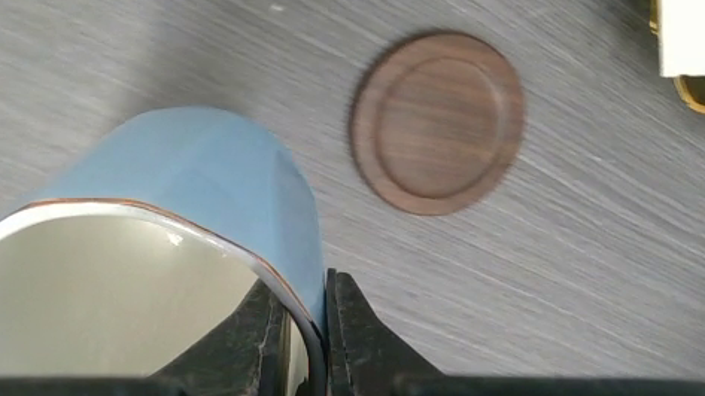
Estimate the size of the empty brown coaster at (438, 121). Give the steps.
Actual span ≈ 8.9 cm
Opposite edges: (384, 200), (488, 44)
Apparent span = √((488 - 384)² + (200 - 44)²) = 187 px
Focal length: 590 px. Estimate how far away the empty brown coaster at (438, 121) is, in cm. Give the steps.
Distance from the camera = focal length · actual span / apparent span = 590 · 8.9 / 187 = 28.1 cm
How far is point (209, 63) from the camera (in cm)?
25.6
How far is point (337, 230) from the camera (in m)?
0.293
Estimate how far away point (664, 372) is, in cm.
37.2
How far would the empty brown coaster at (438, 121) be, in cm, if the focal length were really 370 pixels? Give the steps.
Distance from the camera = focal length · actual span / apparent span = 370 · 8.9 / 187 = 17.6 cm
